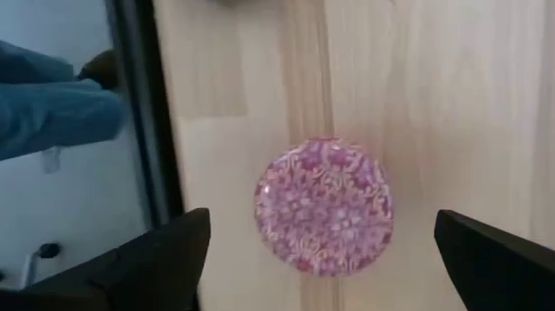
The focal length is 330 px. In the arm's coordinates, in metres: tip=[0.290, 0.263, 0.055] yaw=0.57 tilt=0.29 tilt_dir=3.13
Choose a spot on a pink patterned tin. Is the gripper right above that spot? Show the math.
Pink patterned tin: at (324, 206)
Going straight down, the gripper lands at: (337, 199)
Error right in the image ≈ -0.006 m
Error up in the image ≈ -0.003 m
Image right, in the arm's axes = (cos(yaw), sin(yaw)) = (cos(0.57), sin(0.57)) = (0.842, 0.540)
Image up, in the arm's axes = (-sin(yaw), cos(yaw)) = (-0.540, 0.842)
Move = error right · image right + error up · image up = -0.006 · (0.842, 0.540) + (-0.003) · (-0.540, 0.842) = (-0.003, -0.006) m
New position = tip + move = (0.290, 0.263) + (-0.003, -0.006) = (0.287, 0.257) m
Length of the move = √((-0.003)² + (-0.006)²) = 0.007 m
Lined up (within 0.02 m)? 0.007 < 0.02, so yes
